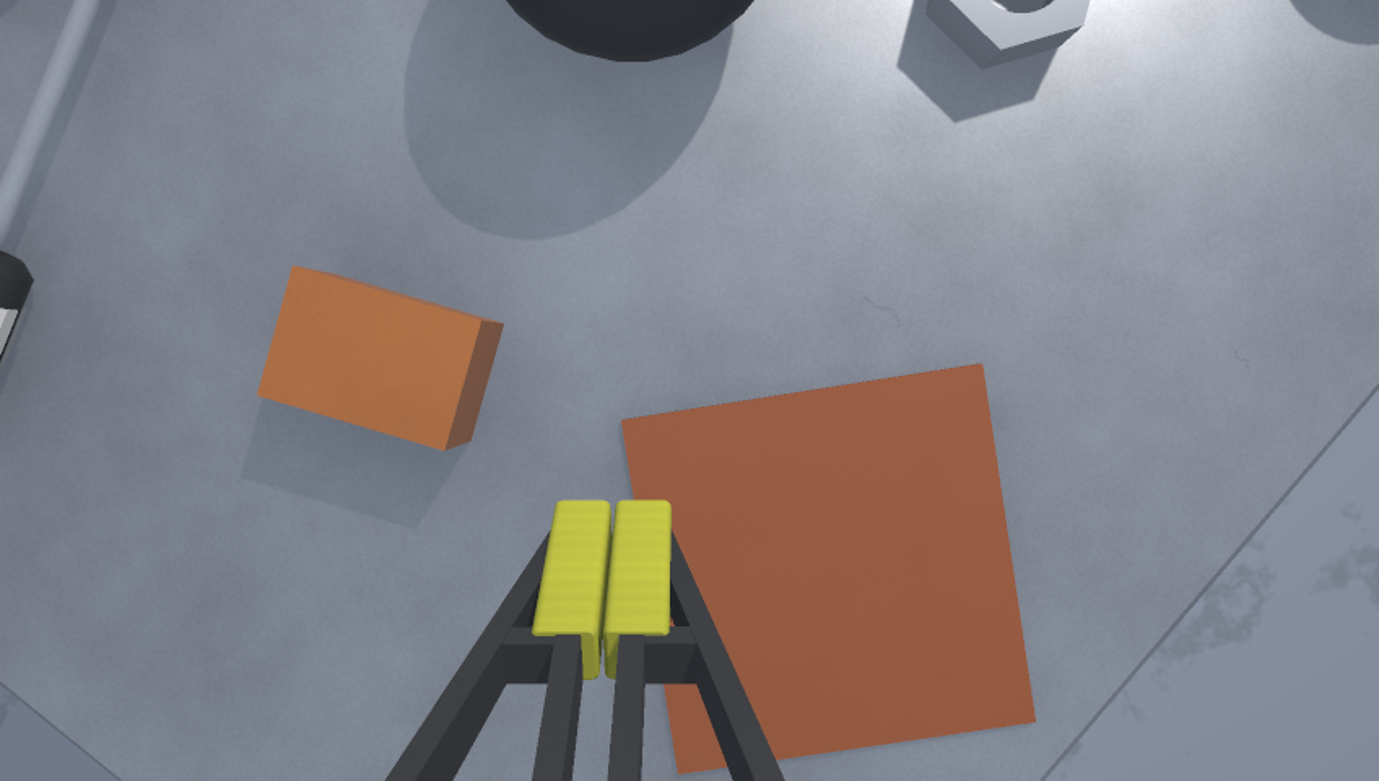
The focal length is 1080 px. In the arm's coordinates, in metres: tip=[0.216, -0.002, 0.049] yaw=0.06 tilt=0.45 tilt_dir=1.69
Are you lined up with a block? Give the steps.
Block: at (379, 358)
Spot straight below the gripper: (654, 455)
Gap right in the image ≈ -0.058 m
Gap up in the image ≈ 0.024 m
Image right, in the arm's axes = (cos(yaw), sin(yaw)) = (cos(0.06), sin(0.06)) = (0.998, 0.060)
Image up, in the arm's axes = (-sin(yaw), cos(yaw)) = (-0.060, 0.998)
Move = gap right * image right + gap up * image up = -0.058 * (0.998, 0.060) + 0.024 * (-0.060, 0.998) = (-0.059, 0.020) m
Goal = tip + move = (0.216, -0.002) + (-0.059, 0.020) = (0.157, 0.018) m
Distance to move = sqrt((-0.059)^2 + 0.020^2) = 0.062 m
Lined up (within 0.02 m)? 0.062 >= 0.02, so no
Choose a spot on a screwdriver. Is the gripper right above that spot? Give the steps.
Screwdriver: at (26, 161)
Spot straight below the gripper: (654, 455)
Gap right in the image ≈ -0.141 m
Gap up in the image ≈ 0.069 m
Image right, in the arm's axes = (cos(yaw), sin(yaw)) = (cos(0.06), sin(0.06)) = (0.998, 0.060)
Image up, in the arm's axes = (-sin(yaw), cos(yaw)) = (-0.060, 0.998)
Move = gap right * image right + gap up * image up = -0.141 * (0.998, 0.060) + 0.069 * (-0.060, 0.998) = (-0.145, 0.060) m
Goal = tip + move = (0.216, -0.002) + (-0.145, 0.060) = (0.071, 0.058) m
Distance to move = sqrt((-0.145)^2 + 0.060^2) = 0.157 m
Lined up (within 0.02 m)? 0.157 >= 0.02, so no
